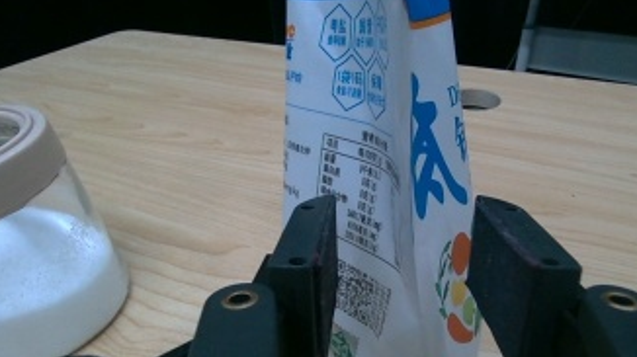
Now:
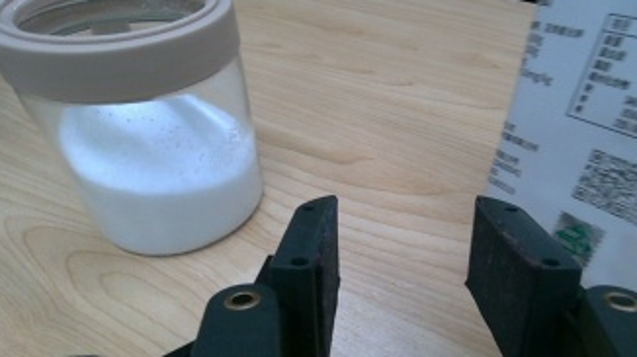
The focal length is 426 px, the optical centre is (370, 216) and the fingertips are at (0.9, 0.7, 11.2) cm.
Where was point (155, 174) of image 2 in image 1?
out of view
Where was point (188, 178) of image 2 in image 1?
[18, 299]
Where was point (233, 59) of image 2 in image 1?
[62, 168]
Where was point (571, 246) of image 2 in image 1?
[338, 352]
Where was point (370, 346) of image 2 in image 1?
out of view
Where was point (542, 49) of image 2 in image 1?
[289, 164]
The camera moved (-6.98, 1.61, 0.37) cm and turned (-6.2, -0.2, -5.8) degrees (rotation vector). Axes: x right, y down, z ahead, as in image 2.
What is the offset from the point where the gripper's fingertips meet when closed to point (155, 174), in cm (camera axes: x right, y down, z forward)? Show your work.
Match in image 1: out of view, so can't triangulate
Depth ≈ 15.5 cm
Right of the camera = (x - centre x) * depth / focal length = (155 - 370) * 15.5 / 426 = -7.8 cm
Down from the camera = (y - centre y) * depth / focal length = (174 - 216) * 15.5 / 426 = -1.5 cm
Offset = (right, down, depth) - fingertips = (-7.8, -1.5, 15.5) - (0.9, 0.7, 11.2) = (-8.7, -2.2, 4.3) cm
Between the fingers? no
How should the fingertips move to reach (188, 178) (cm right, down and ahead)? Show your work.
Match in image 1: (18, 299)
Lens distortion: small
Corrected for the turn = (18, 299) rotated by (6.2, 0.2, 5.8) degrees = (20, 217)
Disparity in x = 20 - 188 = -168 px
Pixels from centre = 20 - 370 = -350 px
Depth = (focal length * move right - pixels from centre * move ahead) / disparity = (426 * (-6.98) - (-350) * 0.37) / (-168) = (-2973.48 - (-129.5)) / (-168) = -2843.98 / (-168) = 16.9 cm
Right of the camera = (x - centre x) * depth / focal length = (188 - 370) * 16.9 / 426 = -7.2 cm
Down from the camera = (y - centre y) * depth / focal length = (178 - 216) * 16.9 / 426 = -1.5 cm
Offset = (right, down, depth) - fingertips = (-7.2, -1.5, 16.9) - (0.9, 0.7, 11.2) = (-8.1, -2.2, 5.7) cm
Between the fingers? no
